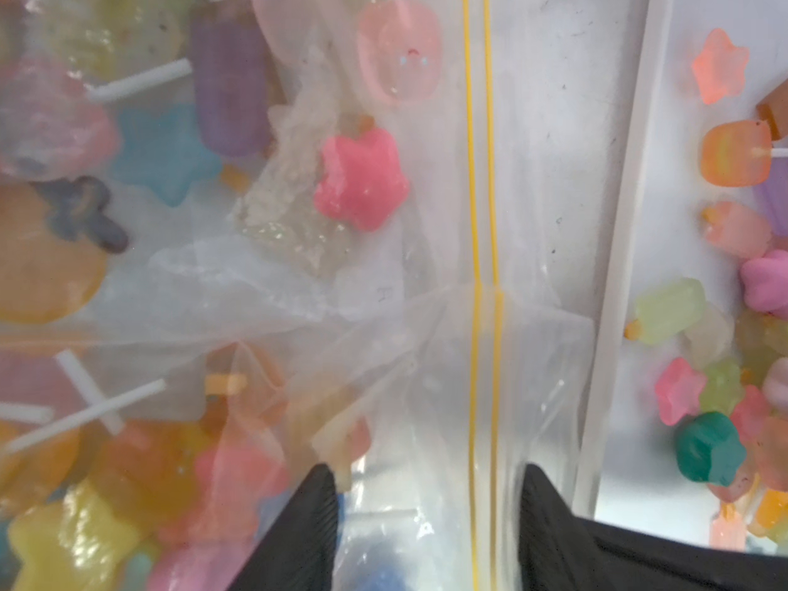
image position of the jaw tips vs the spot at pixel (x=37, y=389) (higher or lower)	lower
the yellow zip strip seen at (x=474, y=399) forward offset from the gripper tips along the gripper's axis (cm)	3.1
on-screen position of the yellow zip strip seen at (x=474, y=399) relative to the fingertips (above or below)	above
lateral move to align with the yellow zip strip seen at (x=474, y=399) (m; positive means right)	0.012
